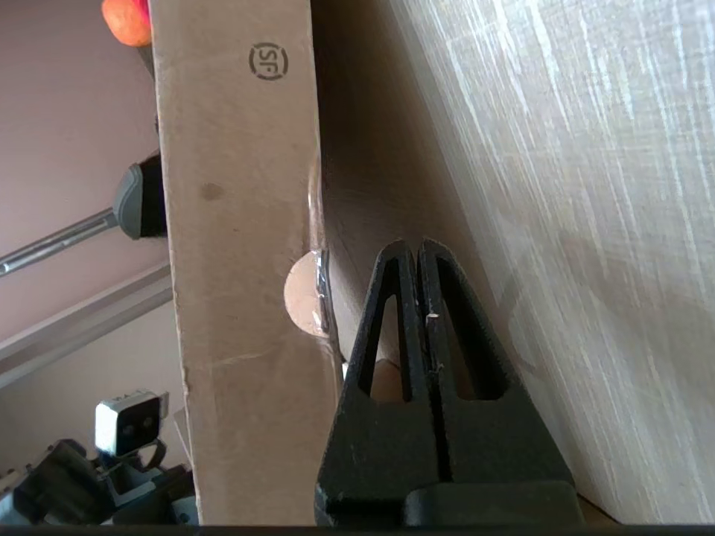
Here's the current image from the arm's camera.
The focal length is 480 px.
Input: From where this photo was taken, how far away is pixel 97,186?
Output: 101.3 centimetres
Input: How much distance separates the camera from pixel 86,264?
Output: 100.9 centimetres
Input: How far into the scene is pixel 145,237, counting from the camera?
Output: 104.4 centimetres
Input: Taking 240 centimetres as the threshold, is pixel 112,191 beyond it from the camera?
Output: no
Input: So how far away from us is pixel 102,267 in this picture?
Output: 101.7 centimetres
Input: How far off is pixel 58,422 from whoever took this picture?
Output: 105.1 centimetres
